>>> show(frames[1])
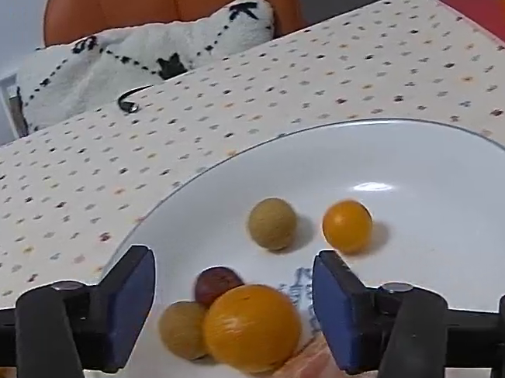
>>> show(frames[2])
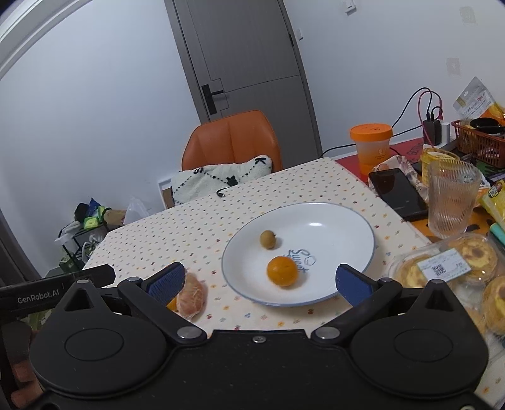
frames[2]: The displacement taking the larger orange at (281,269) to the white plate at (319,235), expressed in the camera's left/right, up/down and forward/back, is 0.066 m to the right, 0.034 m up and 0.070 m forward.
